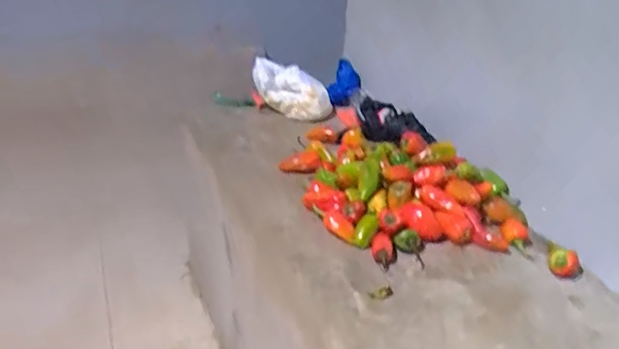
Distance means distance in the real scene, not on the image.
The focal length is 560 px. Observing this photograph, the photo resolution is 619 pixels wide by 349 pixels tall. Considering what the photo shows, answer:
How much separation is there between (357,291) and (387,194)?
0.20 meters

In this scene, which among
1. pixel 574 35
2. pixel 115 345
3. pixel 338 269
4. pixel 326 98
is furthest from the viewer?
pixel 115 345

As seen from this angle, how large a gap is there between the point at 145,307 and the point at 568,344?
1.04 meters

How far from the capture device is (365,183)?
93.2 cm

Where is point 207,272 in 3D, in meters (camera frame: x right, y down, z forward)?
(-0.196, 0.187, 1.074)

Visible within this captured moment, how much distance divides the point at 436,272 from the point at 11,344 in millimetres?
1205

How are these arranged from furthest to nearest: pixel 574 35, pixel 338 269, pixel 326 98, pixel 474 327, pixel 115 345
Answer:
1. pixel 115 345
2. pixel 326 98
3. pixel 574 35
4. pixel 338 269
5. pixel 474 327

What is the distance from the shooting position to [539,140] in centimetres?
98.1

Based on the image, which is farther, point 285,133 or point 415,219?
point 285,133

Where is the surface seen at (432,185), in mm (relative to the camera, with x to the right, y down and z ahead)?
(208, 18, 948)

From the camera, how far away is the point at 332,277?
0.81 meters

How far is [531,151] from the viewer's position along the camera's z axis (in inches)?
38.88

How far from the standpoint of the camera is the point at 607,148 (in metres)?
0.92

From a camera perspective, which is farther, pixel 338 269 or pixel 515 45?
pixel 515 45

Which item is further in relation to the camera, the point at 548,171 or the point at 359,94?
the point at 359,94

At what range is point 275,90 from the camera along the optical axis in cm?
125.8

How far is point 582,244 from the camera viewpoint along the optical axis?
3.159ft

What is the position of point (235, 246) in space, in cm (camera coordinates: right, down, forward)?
(-14.0, 13.6, 105.5)

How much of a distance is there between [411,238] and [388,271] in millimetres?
71

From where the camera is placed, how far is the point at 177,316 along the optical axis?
1374 millimetres

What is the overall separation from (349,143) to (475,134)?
0.24 meters

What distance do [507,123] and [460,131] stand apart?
0.09m

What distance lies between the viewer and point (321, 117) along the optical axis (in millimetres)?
1289
